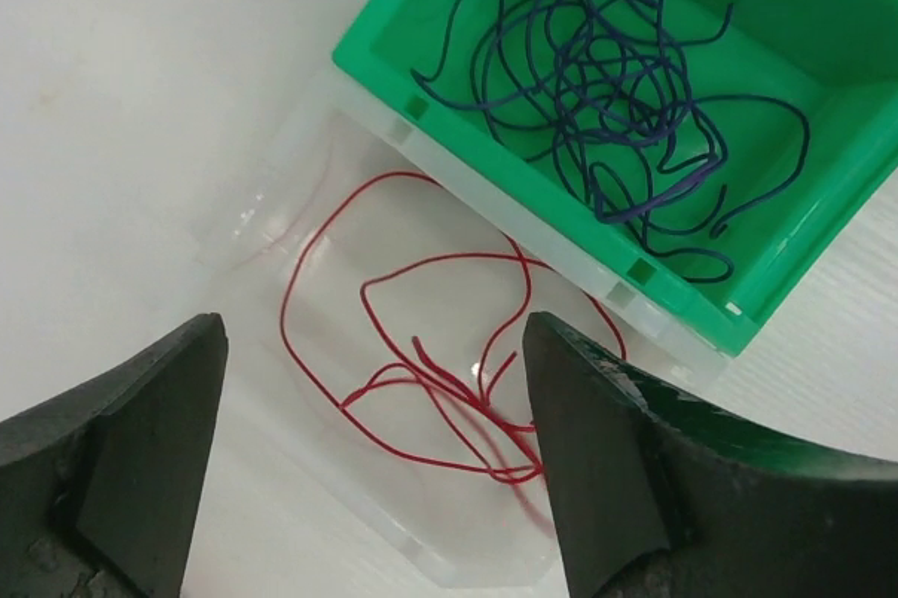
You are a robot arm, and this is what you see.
Fingertips to the green tray located at (x=837, y=43): how far?
A) 103 mm
B) 197 mm
C) 375 mm
Answer:
B
